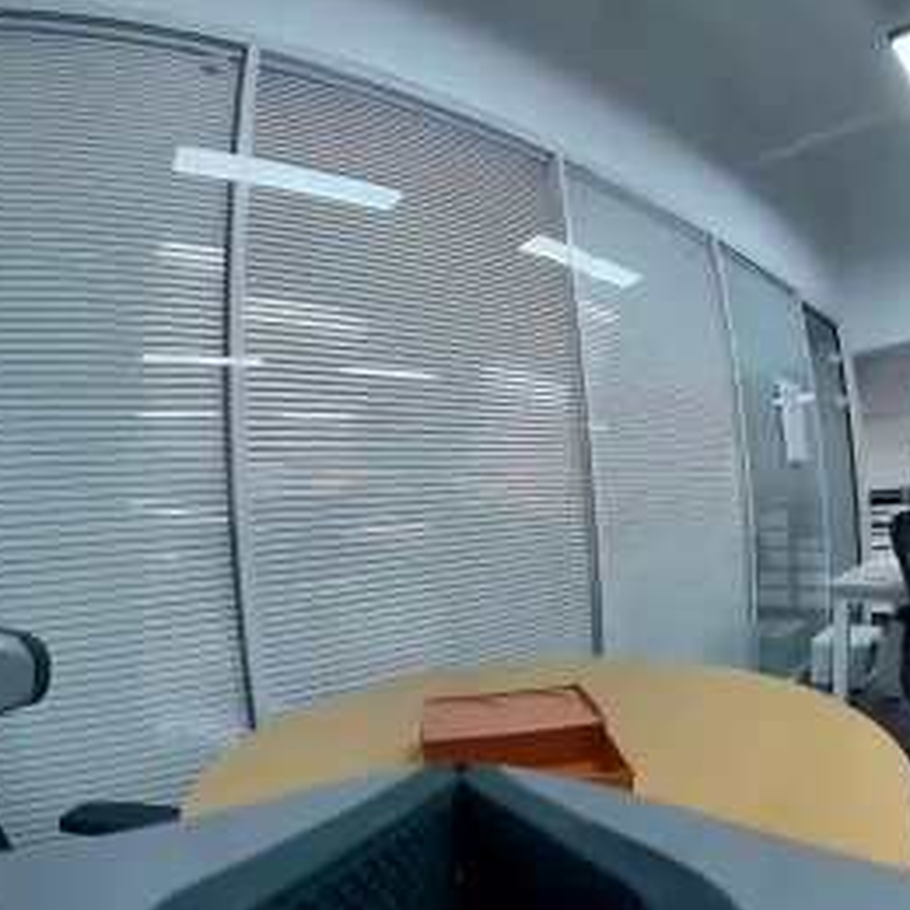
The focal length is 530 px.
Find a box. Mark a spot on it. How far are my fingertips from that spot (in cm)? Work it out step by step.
Where the fingertips would meet: at (444, 763), depth ≈ 10.7 cm
Box: at (544, 726), depth ≈ 64.4 cm
Ahead = object depth − fingertip depth = 64.4 − 10.7 = 53.7 cm
Right of the fingertips ≈ 9.2 cm
Down from the fingertips ≈ 21.6 cm
Straight-line distance = √(ahead² + right² + down²) = √(53.7² + 9.2² + 21.6²) = 58.6 cm
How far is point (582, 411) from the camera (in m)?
1.715
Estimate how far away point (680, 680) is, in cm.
95.8
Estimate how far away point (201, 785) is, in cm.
63.7
